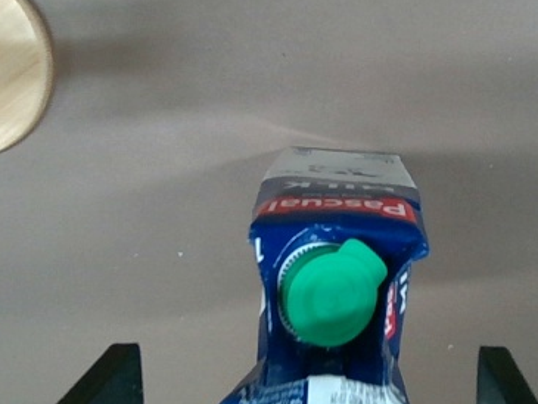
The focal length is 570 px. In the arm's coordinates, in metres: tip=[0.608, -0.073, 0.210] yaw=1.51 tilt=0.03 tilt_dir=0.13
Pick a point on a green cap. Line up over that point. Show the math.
Green cap: pixel (329, 286)
Going straight down, the gripper lands at: (312, 350)
Error right in the image ≈ 0.006 m
Error up in the image ≈ 0.021 m
Image right, in the arm's axes = (cos(yaw), sin(yaw)) = (cos(1.51), sin(1.51)) = (0.061, 0.998)
Image up, in the arm's axes = (-sin(yaw), cos(yaw)) = (-0.998, 0.061)
Move = error right * image right + error up * image up = 0.006 * (0.061, 0.998) + 0.021 * (-0.998, 0.061) = (-0.021, 0.007) m
New position = tip + move = (0.608, -0.073) + (-0.021, 0.007) = (0.587, -0.066) m
Length of the move = sqrt((-0.021)^2 + 0.007^2) = 0.022 m
Lined up before the move (within 0.02 m)? 0.022 >= 0.02, so no
